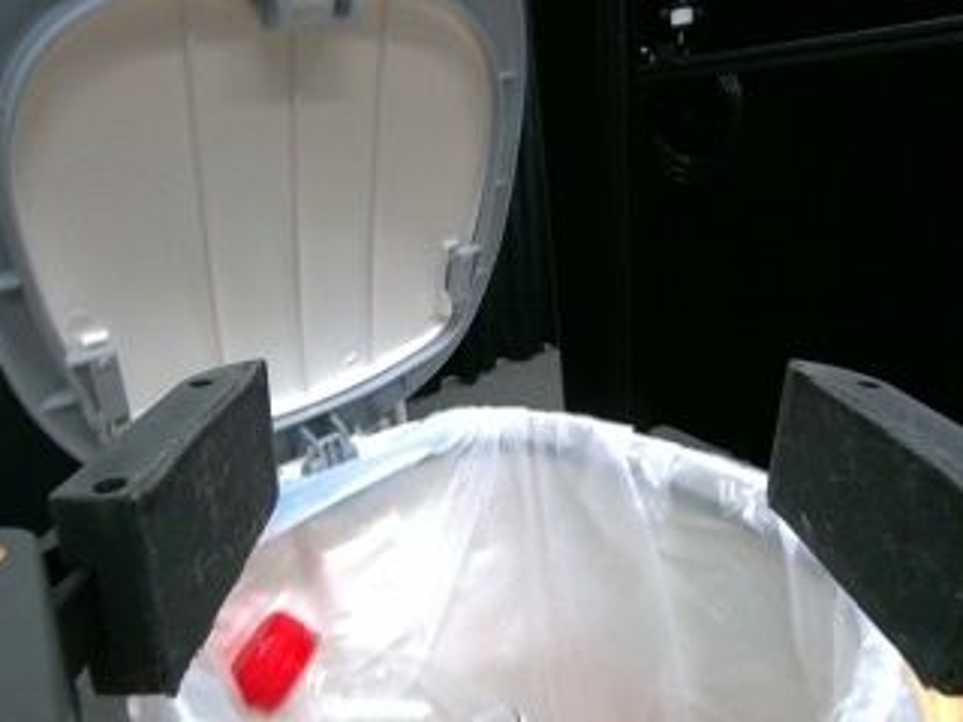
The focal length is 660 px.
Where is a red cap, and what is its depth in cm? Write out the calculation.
Location: (275, 660)
Edge pixels: (247, 644), (297, 678)
Span in the image = √((297 − 247)² + (678 − 644)²) = 60 px
Actual span ≈ 2.2 cm
Distance from the camera = focal length × actual span / span in the image = 660 × 2.2 / 60 = 24.2 cm
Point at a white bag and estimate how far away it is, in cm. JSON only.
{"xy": [606, 543], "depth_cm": 27.8}
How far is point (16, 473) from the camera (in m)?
1.413
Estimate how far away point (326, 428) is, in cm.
27.3
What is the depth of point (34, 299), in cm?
17.4
